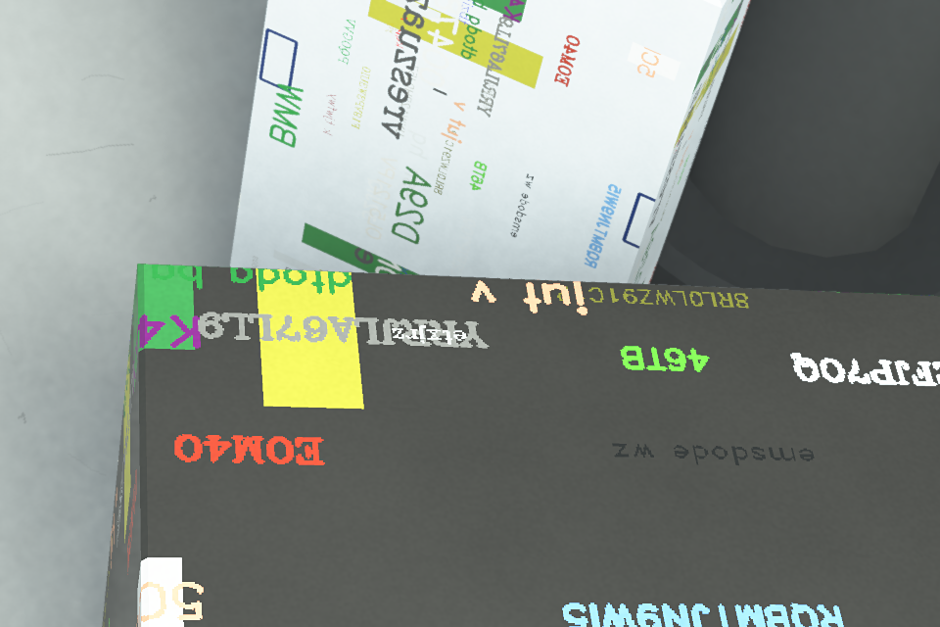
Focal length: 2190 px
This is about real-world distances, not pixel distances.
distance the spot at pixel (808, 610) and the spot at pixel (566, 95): 175mm
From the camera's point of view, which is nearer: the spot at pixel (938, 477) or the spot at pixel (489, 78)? the spot at pixel (938, 477)
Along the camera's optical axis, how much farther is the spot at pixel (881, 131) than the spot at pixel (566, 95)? 100mm
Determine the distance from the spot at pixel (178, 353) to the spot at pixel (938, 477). 102mm
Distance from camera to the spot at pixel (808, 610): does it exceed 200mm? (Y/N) Y
